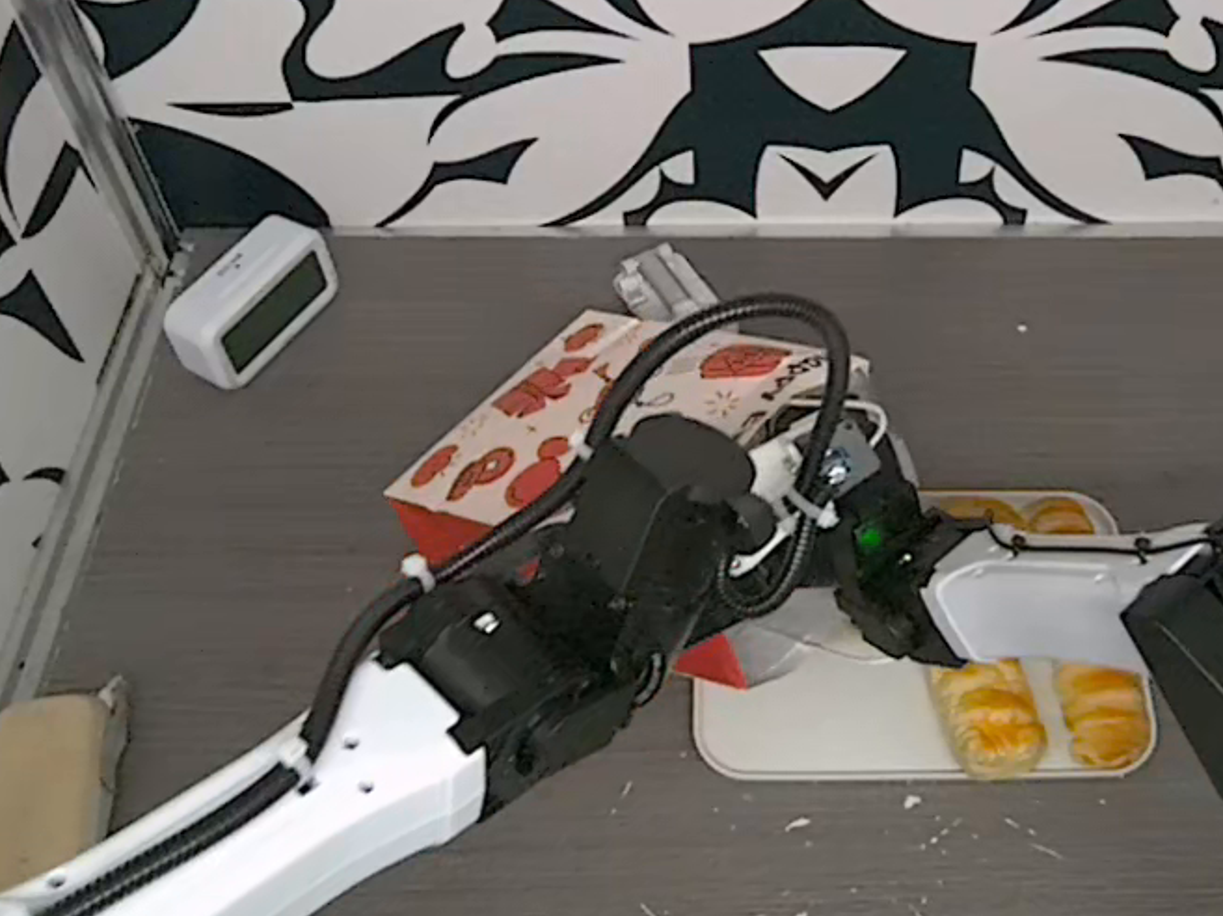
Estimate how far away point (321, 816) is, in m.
0.484
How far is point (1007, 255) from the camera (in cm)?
126.4
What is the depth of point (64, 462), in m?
1.144
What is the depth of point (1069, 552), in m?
0.685
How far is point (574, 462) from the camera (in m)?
0.582
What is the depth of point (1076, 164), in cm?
123.3
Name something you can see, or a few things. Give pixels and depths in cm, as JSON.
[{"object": "white digital clock", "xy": [254, 295], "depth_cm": 108.9}]
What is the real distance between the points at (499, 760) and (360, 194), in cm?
81.7
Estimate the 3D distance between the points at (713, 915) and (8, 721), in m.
0.464
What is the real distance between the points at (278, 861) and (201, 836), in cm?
2.6
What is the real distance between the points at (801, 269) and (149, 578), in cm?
57.4
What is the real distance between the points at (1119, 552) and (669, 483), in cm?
22.9
